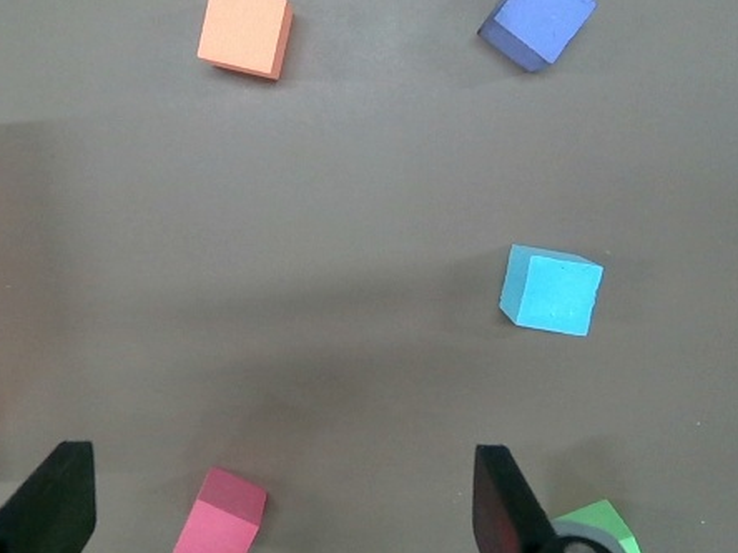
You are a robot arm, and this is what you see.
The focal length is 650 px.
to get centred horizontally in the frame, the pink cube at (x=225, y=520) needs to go right.
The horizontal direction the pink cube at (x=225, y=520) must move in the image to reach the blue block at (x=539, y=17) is right.
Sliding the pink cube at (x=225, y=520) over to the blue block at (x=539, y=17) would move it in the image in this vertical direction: up.
